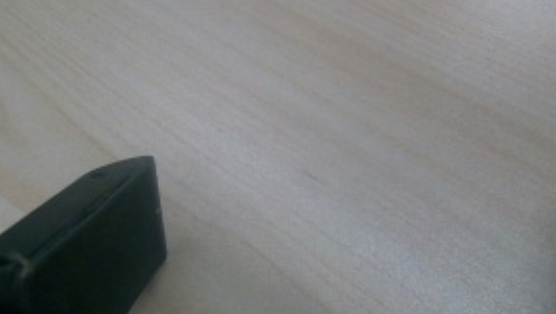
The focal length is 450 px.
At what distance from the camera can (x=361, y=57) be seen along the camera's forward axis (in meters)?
0.12

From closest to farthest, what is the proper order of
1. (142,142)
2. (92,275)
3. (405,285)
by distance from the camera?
(92,275)
(405,285)
(142,142)

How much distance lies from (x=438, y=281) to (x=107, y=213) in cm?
6.3

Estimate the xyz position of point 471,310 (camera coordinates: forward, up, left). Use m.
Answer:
(0.087, -0.031, -0.039)

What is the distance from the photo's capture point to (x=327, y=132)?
110mm

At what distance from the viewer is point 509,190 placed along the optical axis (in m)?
0.10

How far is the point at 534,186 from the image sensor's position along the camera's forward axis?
3.81 inches

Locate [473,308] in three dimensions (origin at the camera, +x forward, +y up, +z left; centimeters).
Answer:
(8.7, -3.0, -3.9)

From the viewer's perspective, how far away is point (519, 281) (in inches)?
3.46

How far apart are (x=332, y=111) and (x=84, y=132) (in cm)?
6.1

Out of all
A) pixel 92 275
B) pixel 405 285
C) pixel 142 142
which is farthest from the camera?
pixel 142 142

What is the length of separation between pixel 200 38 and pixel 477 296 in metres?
0.10

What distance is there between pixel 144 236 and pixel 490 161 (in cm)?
7.6

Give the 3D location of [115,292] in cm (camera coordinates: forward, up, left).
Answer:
(7.5, -2.1, 2.5)

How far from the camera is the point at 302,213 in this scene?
10.1 centimetres

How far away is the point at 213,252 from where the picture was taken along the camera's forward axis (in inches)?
3.91

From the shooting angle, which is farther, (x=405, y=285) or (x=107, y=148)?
(x=107, y=148)

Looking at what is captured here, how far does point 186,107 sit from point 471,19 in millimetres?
82

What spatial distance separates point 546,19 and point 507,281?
0.256 ft

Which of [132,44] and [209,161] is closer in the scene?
[209,161]

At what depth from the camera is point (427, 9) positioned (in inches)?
4.93

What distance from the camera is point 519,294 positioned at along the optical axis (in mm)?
87

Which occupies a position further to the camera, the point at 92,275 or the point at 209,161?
the point at 209,161
